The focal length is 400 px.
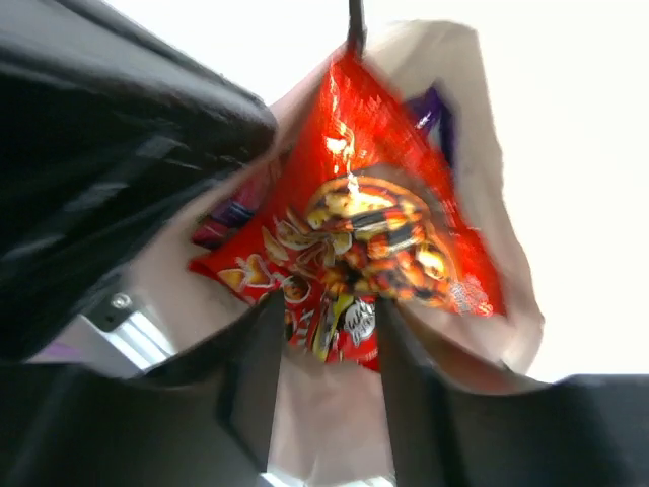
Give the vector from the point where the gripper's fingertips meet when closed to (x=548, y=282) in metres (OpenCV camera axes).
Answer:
(0.203, 0.013, 0.221)

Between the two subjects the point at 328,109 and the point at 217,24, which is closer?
the point at 328,109

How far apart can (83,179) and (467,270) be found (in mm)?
143

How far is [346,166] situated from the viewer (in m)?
0.13

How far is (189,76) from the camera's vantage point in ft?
0.28

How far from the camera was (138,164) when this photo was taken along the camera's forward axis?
0.08 metres

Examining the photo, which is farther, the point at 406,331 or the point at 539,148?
the point at 539,148

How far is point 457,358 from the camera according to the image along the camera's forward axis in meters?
0.08

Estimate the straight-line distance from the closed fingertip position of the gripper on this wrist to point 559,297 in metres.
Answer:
0.31

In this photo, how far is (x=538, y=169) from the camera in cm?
34.5

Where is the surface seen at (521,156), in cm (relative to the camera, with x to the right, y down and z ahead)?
(16.3, -8.0, 34.1)

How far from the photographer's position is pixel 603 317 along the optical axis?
1.249 ft

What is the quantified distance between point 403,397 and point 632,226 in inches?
14.88

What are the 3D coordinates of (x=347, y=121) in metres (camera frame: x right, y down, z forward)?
(0.005, -0.044, 0.136)

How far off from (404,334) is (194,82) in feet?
0.24

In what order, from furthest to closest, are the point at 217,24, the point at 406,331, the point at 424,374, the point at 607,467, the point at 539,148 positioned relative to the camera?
the point at 539,148 → the point at 217,24 → the point at 406,331 → the point at 424,374 → the point at 607,467

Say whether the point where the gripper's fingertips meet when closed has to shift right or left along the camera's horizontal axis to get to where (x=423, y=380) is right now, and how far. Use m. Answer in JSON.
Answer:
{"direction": "right", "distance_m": 0.017}

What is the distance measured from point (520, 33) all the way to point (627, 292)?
257 millimetres

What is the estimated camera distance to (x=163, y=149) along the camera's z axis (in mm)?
85

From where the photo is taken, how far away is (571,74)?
0.33m

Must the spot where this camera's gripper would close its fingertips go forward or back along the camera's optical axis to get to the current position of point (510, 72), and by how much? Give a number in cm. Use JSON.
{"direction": "forward", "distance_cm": 17.5}

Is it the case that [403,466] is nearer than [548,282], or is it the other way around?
[403,466]

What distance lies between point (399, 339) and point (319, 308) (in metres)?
0.07

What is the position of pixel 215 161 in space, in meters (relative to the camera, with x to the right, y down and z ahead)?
(-0.030, -0.023, 0.102)

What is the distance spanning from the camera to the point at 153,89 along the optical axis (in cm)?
7.4

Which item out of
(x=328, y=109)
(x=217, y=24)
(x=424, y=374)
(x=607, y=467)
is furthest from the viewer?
(x=217, y=24)
